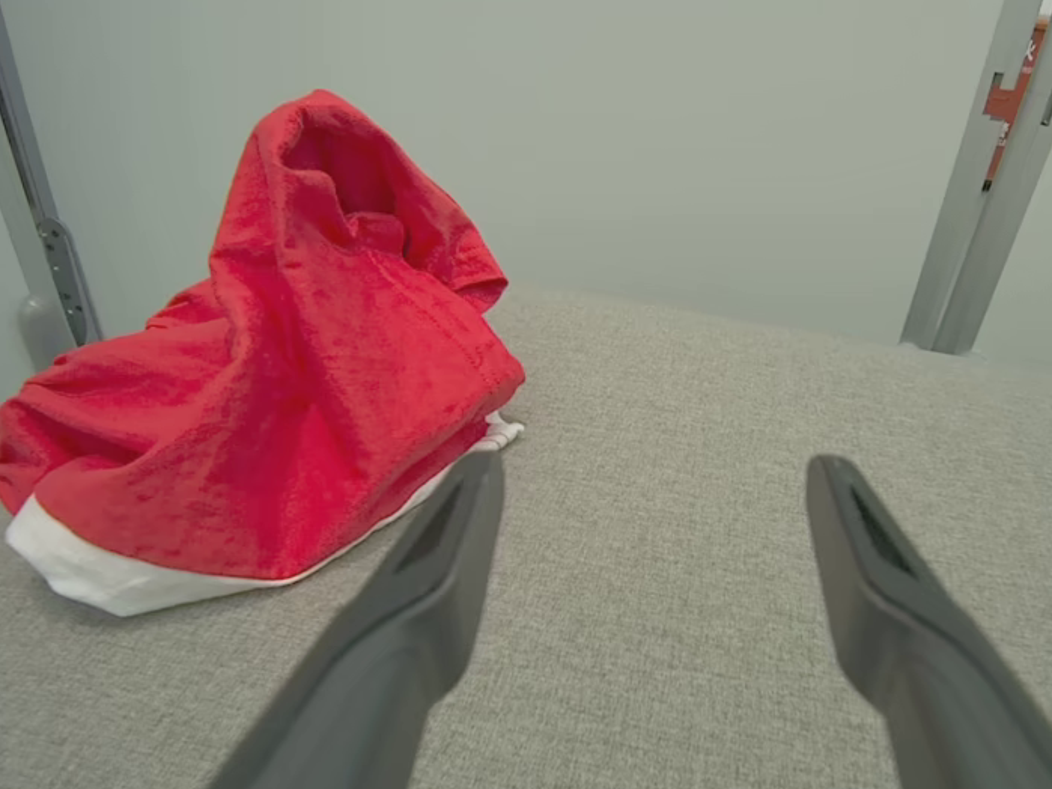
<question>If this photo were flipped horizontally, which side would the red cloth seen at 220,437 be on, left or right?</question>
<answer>Right</answer>
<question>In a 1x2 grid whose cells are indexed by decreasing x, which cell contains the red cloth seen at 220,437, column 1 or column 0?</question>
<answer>Column 1</answer>
